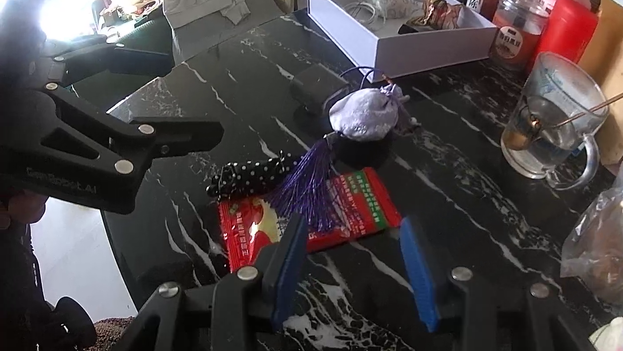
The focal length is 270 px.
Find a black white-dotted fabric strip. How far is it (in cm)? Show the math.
Pixel: (252, 175)
Endpoints: (250, 160), (258, 195)
Span in pixels = √((258 - 250)² + (195 - 160)²) = 36 px
Physical span ≈ 2.9 cm
Distance = focal length × physical span / span in pixels = 270 × 2.9 / 36 = 21.8 cm
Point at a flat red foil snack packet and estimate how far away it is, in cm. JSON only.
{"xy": [359, 205], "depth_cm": 21.3}
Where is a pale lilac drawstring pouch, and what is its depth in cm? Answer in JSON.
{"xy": [364, 119], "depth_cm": 23.9}
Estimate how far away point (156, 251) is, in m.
0.178
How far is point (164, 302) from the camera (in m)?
0.056
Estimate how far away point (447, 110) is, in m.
0.309
